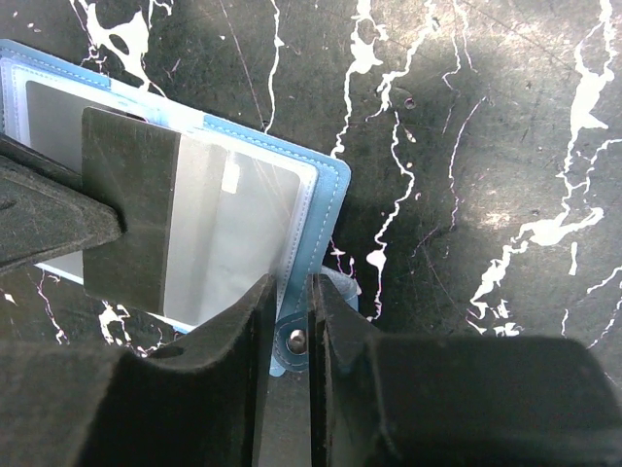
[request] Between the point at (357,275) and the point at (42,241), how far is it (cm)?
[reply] about 11.6 cm
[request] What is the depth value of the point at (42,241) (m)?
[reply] about 0.136 m
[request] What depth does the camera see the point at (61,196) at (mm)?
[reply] about 137 mm
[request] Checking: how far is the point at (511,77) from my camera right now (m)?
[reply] about 0.110 m
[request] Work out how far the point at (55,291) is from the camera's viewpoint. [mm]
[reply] about 207 mm
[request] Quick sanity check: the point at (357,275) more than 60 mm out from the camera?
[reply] yes
